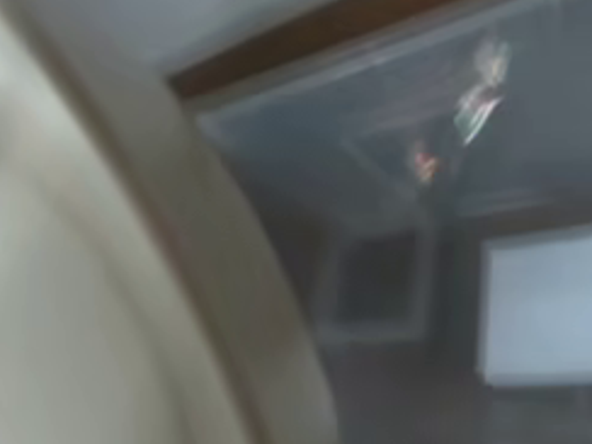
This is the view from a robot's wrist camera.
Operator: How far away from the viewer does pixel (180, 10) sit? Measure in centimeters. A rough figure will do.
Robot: 67 cm.
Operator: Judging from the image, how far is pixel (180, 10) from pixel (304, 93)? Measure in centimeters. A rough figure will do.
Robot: 35 cm.
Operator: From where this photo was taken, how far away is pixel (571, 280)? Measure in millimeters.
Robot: 368 mm.
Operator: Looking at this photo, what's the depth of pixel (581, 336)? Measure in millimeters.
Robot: 355 mm.
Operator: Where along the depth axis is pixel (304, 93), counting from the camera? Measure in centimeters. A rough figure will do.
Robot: 35 cm.
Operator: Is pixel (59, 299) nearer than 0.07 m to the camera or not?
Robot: No.
